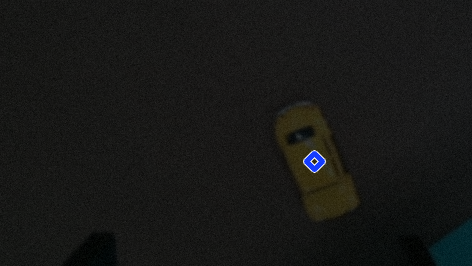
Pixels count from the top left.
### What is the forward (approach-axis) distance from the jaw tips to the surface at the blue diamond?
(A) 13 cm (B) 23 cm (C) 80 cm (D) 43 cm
(B) 23 cm

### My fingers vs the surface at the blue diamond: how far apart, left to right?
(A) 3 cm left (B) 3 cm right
(B) 3 cm right

